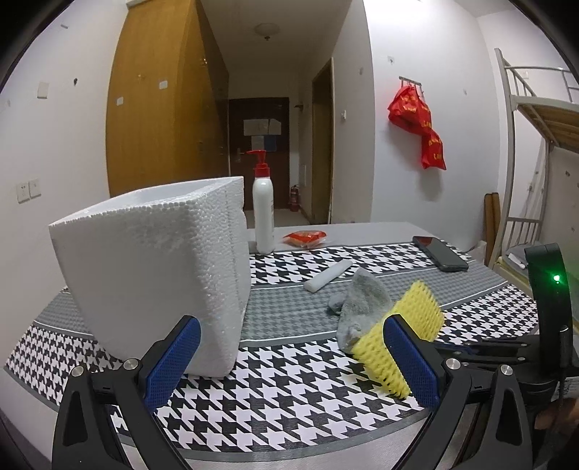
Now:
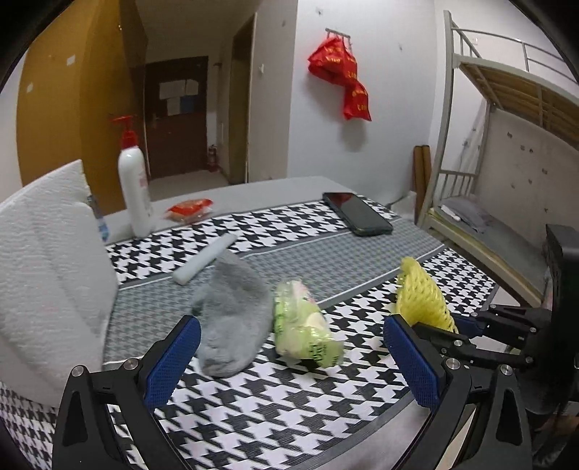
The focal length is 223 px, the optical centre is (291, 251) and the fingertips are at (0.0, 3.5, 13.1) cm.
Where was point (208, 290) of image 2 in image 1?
[347, 295]
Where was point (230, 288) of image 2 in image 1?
[363, 294]
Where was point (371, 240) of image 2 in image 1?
[451, 275]
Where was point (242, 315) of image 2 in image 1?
[371, 315]
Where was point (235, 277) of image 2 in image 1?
[368, 286]
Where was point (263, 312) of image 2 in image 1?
[386, 314]
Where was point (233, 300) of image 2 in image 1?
[365, 304]
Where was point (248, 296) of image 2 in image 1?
[376, 301]
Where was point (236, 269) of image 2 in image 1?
[369, 280]
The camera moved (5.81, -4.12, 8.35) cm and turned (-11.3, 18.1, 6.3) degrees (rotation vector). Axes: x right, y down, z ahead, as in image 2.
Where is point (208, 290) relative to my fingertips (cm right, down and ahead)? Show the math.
In image 1: (347, 295)
Lens distortion: too large to triangulate
Estimated depth ≈ 19.4 cm
Right of the camera ≈ -7.6 cm
Down from the camera ≈ 3.6 cm
From the fingertips = (right, down, depth) − fingertips = (-7.6, 3.6, 19.4) − (0.0, 3.5, 13.1) = (-7.6, 0.1, 6.3) cm
Would the fingertips close on that exact spot? no
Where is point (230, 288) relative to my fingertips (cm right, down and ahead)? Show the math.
In image 1: (363, 294)
Lens distortion: too large to triangulate
Estimated depth ≈ 19.8 cm
Right of the camera ≈ -5.6 cm
Down from the camera ≈ 3.4 cm
From the fingertips = (right, down, depth) − fingertips = (-5.6, 3.4, 19.8) − (0.0, 3.5, 13.1) = (-5.6, -0.1, 6.7) cm
Would the fingertips close on that exact spot? no
